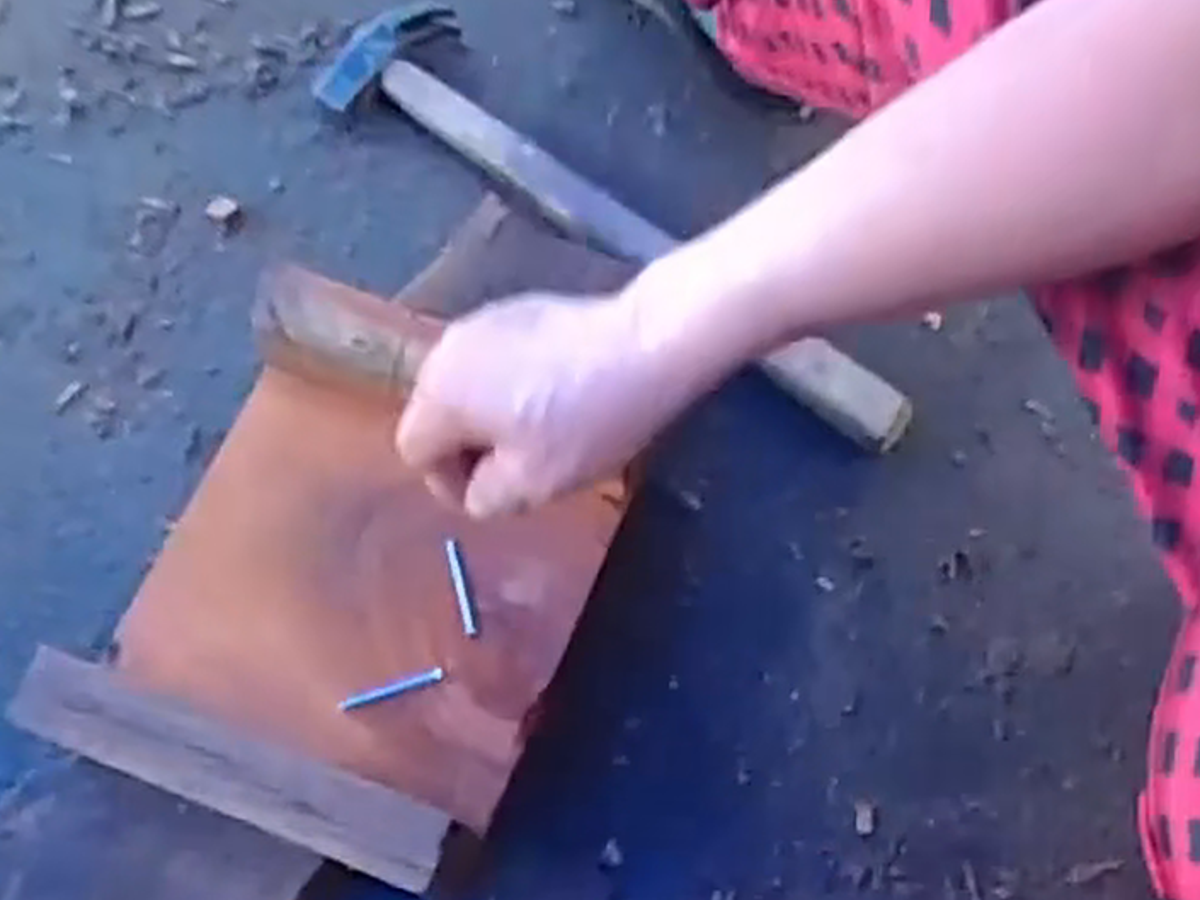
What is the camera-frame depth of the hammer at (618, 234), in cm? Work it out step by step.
Opposite edges: (338, 45), (913, 408)
True size across the line of sight ≈ 37.3 cm
Apparent size = √((913 − 338)² + (408 − 45)²) = 680 px
Focal length ≈ 1340 px
Distance from the camera = focal length × true size / apparent size = 1340 × 37.3 / 680 = 73.5 cm
